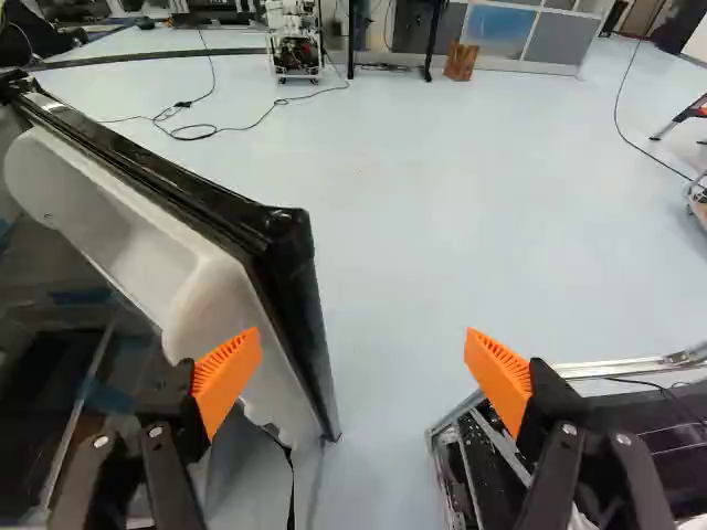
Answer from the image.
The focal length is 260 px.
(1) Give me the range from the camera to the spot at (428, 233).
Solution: Approximately 1.367 meters.
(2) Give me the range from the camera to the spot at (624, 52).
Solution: Approximately 4.896 meters.
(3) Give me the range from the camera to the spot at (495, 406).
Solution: Approximately 0.142 meters.
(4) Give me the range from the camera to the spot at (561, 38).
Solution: Approximately 3.043 meters.
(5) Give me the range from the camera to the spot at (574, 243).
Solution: Approximately 1.386 meters.
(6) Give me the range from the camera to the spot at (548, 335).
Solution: Approximately 1.038 meters.
